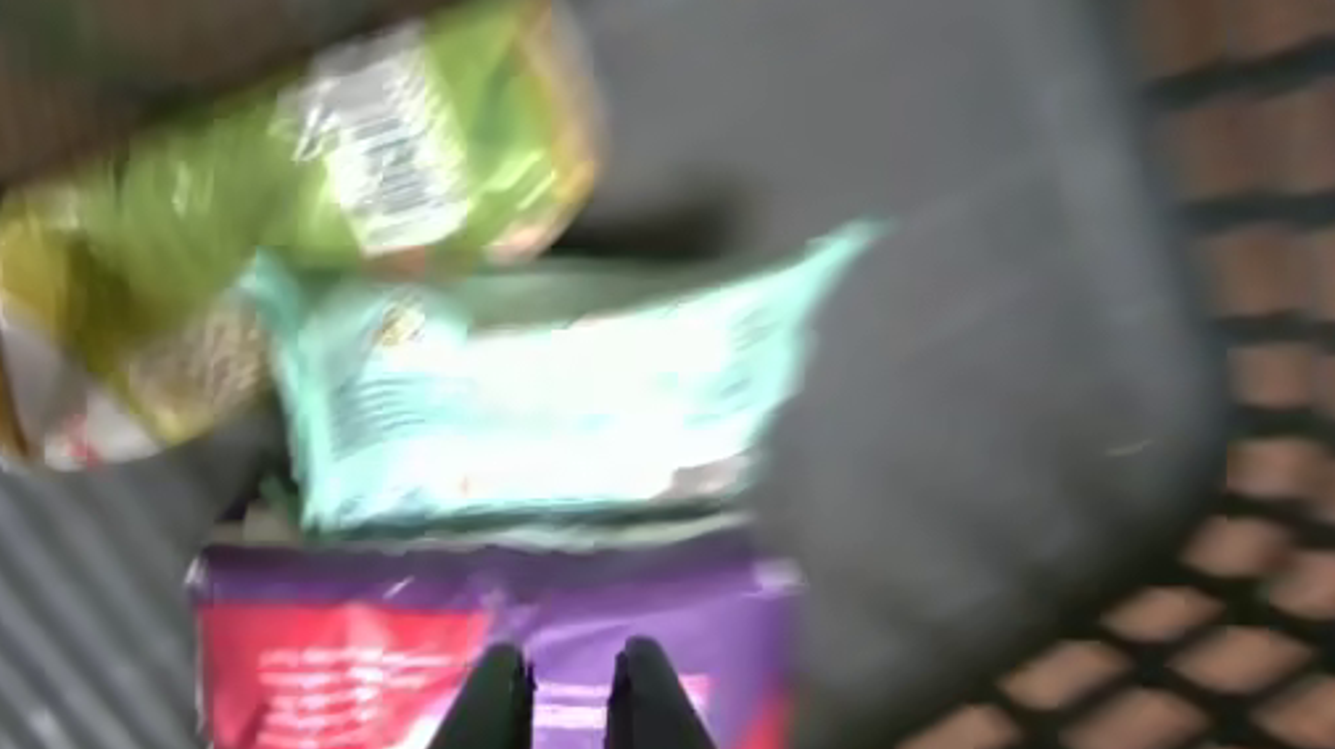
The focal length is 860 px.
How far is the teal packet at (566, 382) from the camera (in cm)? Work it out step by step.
Real size ≈ 5.8 cm
Opposite edges: (560, 262), (574, 512)
Size in pixels = √((574 − 560)² + (512 − 262)²) = 250 px
Distance = focal length × real size ÷ size in pixels = 860 × 5.8 ÷ 250 = 20.0 cm
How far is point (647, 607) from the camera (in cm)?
18.5
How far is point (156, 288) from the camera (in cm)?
16.2
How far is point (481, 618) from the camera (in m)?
0.176
